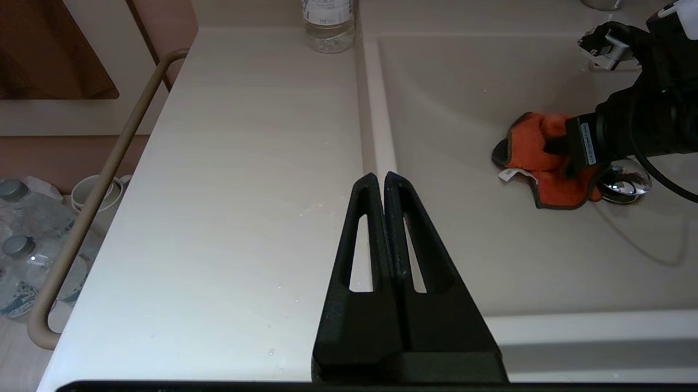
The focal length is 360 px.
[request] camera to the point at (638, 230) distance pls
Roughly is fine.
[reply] 38 cm
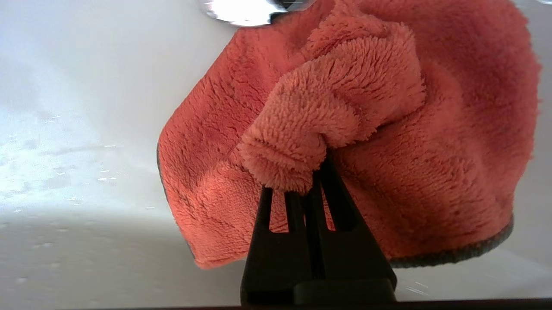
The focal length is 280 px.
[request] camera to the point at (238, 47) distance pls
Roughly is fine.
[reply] 13 cm
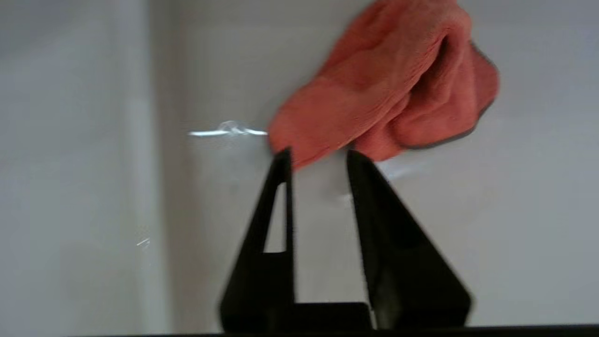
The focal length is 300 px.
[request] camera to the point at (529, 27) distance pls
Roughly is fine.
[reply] 22 cm
